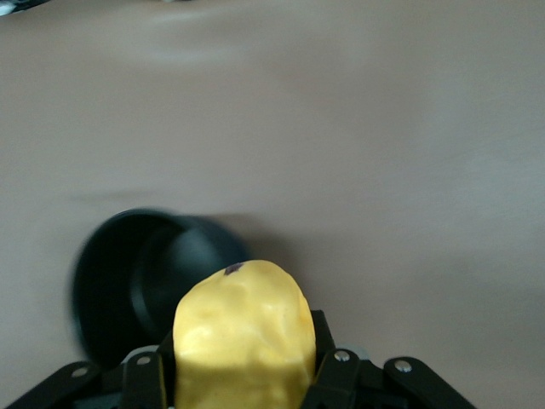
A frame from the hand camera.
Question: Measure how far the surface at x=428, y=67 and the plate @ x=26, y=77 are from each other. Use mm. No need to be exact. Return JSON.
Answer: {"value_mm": null}

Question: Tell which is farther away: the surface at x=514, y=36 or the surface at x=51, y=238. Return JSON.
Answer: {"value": "surface at x=51, y=238"}

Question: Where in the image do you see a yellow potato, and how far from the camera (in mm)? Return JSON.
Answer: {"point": [242, 336], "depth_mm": 121}

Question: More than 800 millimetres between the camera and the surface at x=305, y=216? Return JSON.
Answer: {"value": false}

